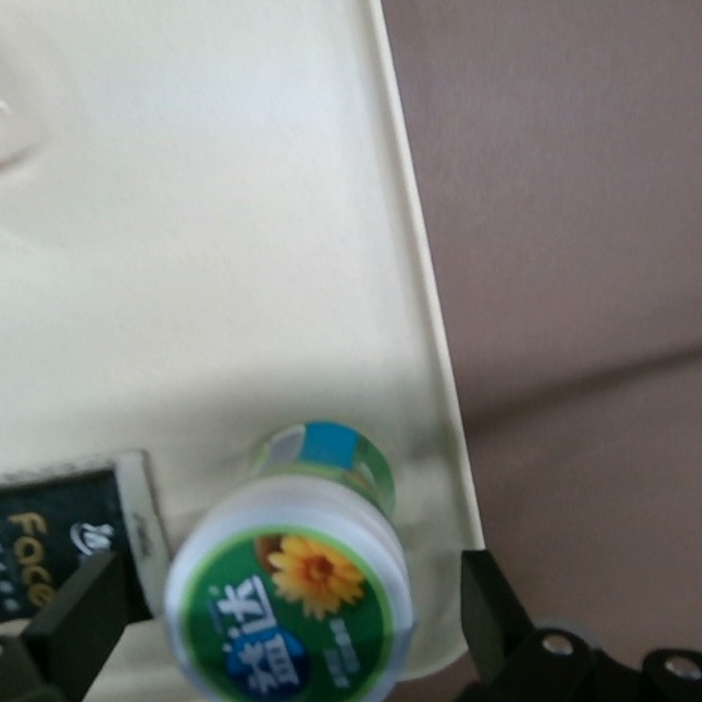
> which way to nudge the arm for the tray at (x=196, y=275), left or right
left
> From the tips of the fingers, how far forward along the approach axis is the tray? A rough figure will do.
around 0.05 metres
> In the camera's picture, would you move the gripper up or down to point at the tray?
up
